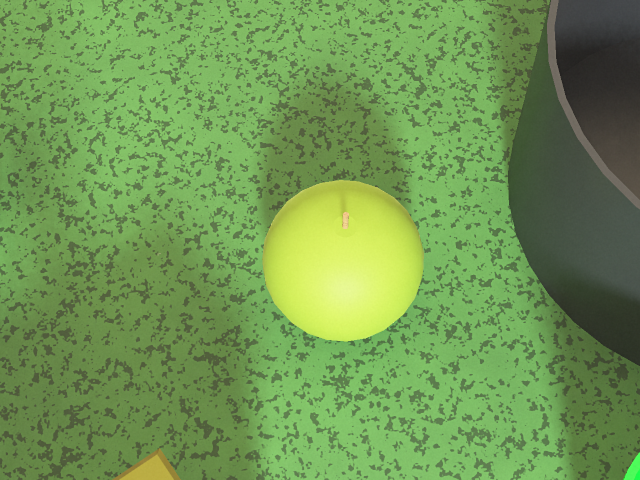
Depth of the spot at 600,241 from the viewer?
The estimated depth of the spot at 600,241 from the camera is 44.4 centimetres.
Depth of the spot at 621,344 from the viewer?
The estimated depth of the spot at 621,344 from the camera is 49.4 centimetres.
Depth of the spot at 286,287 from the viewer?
The estimated depth of the spot at 286,287 from the camera is 46.4 centimetres.
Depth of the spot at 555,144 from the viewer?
The estimated depth of the spot at 555,144 from the camera is 44.3 centimetres.
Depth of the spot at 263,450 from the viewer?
The estimated depth of the spot at 263,450 from the camera is 48.2 centimetres.
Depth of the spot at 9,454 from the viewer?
The estimated depth of the spot at 9,454 from the camera is 48.0 centimetres.
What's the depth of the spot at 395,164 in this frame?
From the look of it, the spot at 395,164 is 54.6 centimetres from the camera.
